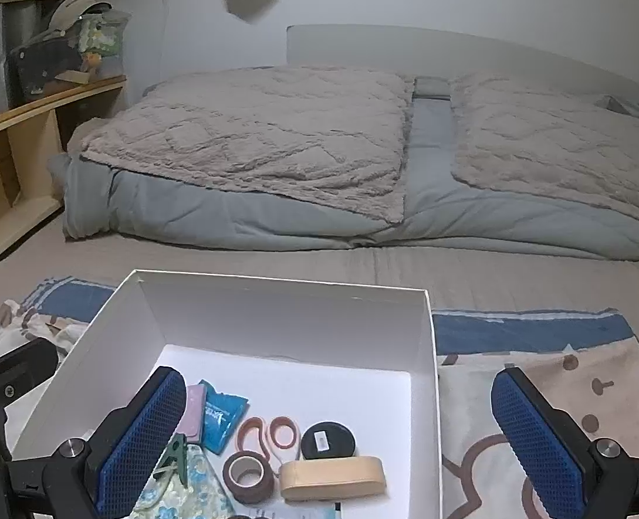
Q1. Can you tell if the patterned cloth at (572, 391) is more than 0.5 m away from the camera? Answer yes or no.
A1. No

Q2. What's the distance from my viewpoint to the teal packet at (220, 417)? Use a full sentence.
A2. The teal packet at (220, 417) appears at a camera distance of 0.321 m.

Q3. distance from camera to the white cardboard box at (279, 303)? Use a full sentence.
A3. The range from the camera to the white cardboard box at (279, 303) is 0.348 m.

Q4. How far off is the floral pouch at (179, 508) from whoever took this picture? Use a full sentence.
A4. The picture puts the floral pouch at (179, 508) at a depth of 0.234 m.

Q5. From the camera, how far is the surface at (85, 310)? Use a full sentence.
A5. The surface at (85, 310) lies at roughly 0.468 m from the camera.

Q6. Looking at this photo, is the surface at (314, 289) or the brown tape roll at (250, 476) farther from where the picture was taken? Use a full sentence.
A6. Between the brown tape roll at (250, 476) and the surface at (314, 289), the one that lies farther from the camera is the surface at (314, 289).

